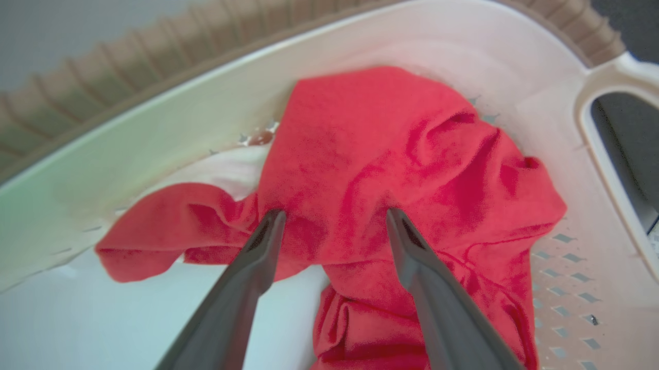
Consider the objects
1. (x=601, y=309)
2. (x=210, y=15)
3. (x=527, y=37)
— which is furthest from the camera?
(x=601, y=309)

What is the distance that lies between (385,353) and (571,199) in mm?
118

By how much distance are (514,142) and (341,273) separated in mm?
107

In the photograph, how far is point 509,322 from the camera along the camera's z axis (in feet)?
0.445

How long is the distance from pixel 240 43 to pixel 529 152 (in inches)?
5.22

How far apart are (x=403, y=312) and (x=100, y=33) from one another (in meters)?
0.292

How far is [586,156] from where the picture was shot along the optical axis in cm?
10.0

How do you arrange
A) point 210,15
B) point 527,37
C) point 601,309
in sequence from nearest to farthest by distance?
point 210,15 < point 527,37 < point 601,309

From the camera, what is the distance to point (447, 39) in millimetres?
96

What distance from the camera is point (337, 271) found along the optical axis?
127 millimetres

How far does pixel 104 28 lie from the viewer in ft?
0.608

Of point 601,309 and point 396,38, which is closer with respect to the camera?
point 396,38

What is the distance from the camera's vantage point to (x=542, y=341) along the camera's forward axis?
14.7 centimetres

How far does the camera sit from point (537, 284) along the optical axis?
0.479 ft

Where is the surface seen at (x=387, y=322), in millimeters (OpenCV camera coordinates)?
(30, 66, 127)

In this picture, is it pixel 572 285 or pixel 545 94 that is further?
pixel 572 285

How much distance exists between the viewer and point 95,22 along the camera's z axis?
185mm

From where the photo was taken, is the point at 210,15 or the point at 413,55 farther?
the point at 413,55

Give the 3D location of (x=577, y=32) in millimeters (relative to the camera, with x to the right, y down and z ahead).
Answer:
(83, -55, 78)

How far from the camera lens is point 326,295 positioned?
0.139m

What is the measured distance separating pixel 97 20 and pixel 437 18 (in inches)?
10.00

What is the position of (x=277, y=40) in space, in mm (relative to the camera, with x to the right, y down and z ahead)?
(-16, -49, 78)
